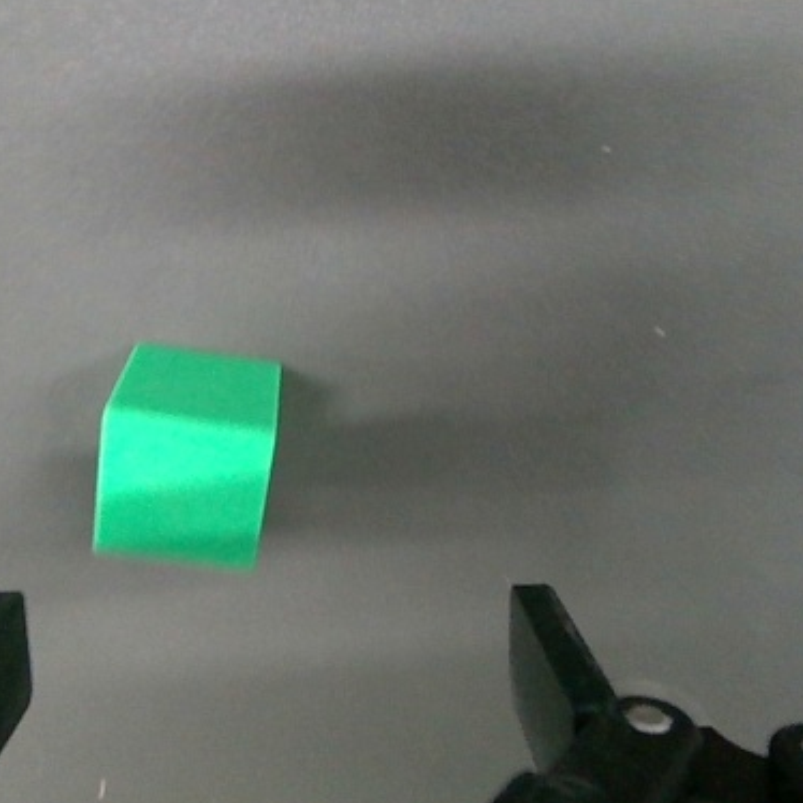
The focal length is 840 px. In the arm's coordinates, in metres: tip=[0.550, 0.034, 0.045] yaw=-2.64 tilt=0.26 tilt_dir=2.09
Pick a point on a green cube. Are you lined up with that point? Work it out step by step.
Green cube: at (187, 456)
Where the gripper would land: (282, 503)
Offset right in the image: about -0.017 m
Offset up in the image: about 0.033 m
Image right, in the arm's axes = (cos(yaw), sin(yaw)) = (cos(-2.64), sin(-2.64)) = (-0.877, -0.481)
Image up, in the arm's axes = (-sin(yaw), cos(yaw)) = (0.481, -0.877)
Move = offset right * image right + offset up * image up = -0.017 * (-0.877, -0.481) + 0.033 * (0.481, -0.877) = (0.031, -0.021) m
Target = tip + move = (0.550, 0.034) + (0.031, -0.021) = (0.581, 0.013) m
Length of the move = sqrt(0.031^2 + (-0.021)^2) = 0.037 m
Lined up (within 0.02 m)? 0.037 >= 0.02, so no
